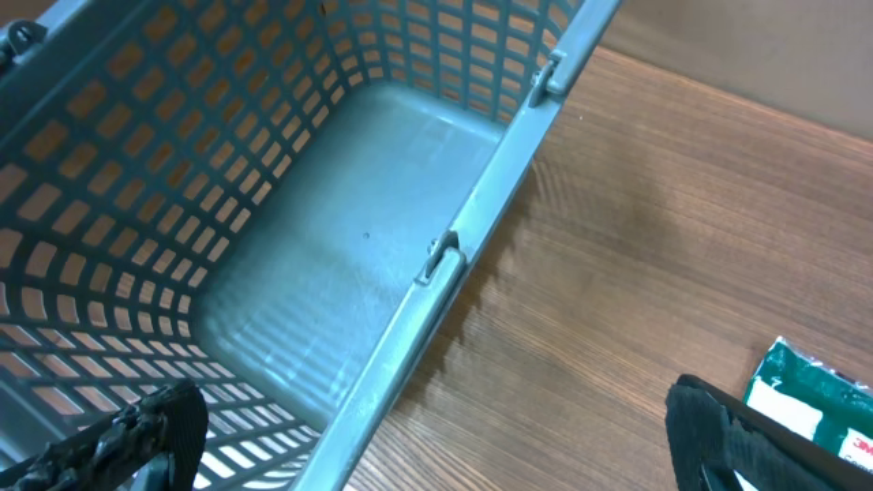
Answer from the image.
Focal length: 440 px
Looking down the gripper's axis, the fingertips are behind the basket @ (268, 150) by 375mm.
With the gripper as reference, the basket sits to the left.
